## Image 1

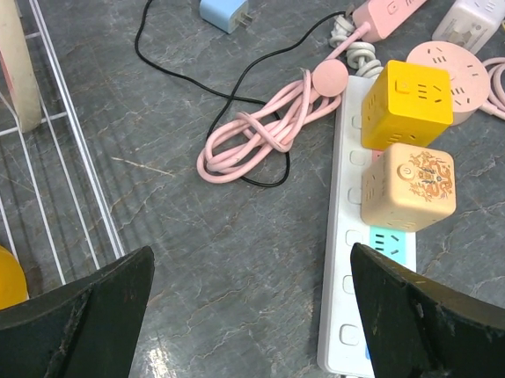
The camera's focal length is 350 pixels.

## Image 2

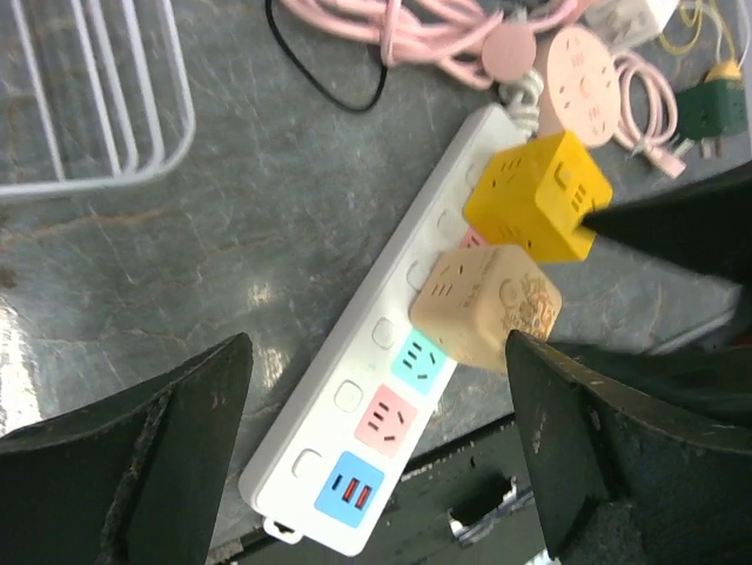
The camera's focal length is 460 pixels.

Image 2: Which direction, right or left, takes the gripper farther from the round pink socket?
Left.
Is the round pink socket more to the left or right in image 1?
Right.
